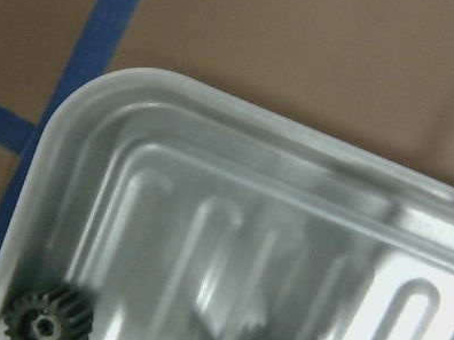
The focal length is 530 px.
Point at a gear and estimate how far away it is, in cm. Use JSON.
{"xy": [49, 321], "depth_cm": 14.5}
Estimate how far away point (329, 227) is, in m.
0.146
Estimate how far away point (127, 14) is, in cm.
14.2
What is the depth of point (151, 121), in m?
0.142
